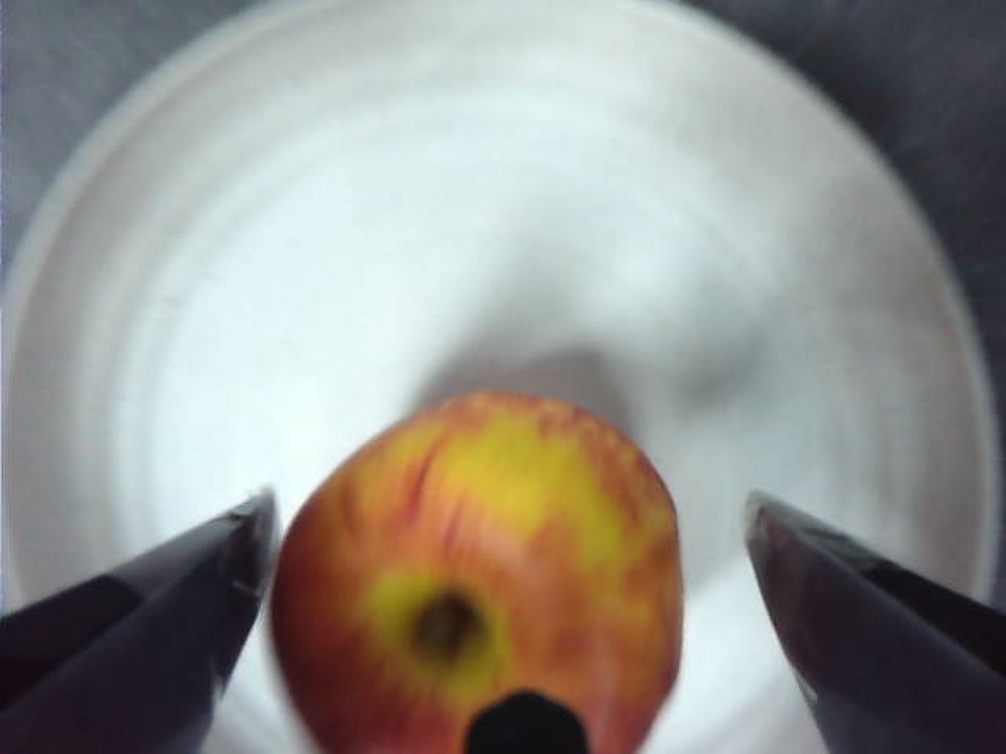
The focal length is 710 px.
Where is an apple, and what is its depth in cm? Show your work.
Location: (489, 583)
Opposite edges: (277, 573), (679, 573)
Size in pixels = 679 − 277 = 402 px
Physical size ≈ 6.1 cm
Distance from the camera = focal length × physical size ÷ size in pixels = 710 × 6.1 ÷ 402 = 10.8 cm
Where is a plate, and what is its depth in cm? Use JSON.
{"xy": [473, 189], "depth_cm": 15.8}
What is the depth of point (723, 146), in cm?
13.4
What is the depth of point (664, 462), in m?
0.162
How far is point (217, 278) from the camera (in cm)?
15.9
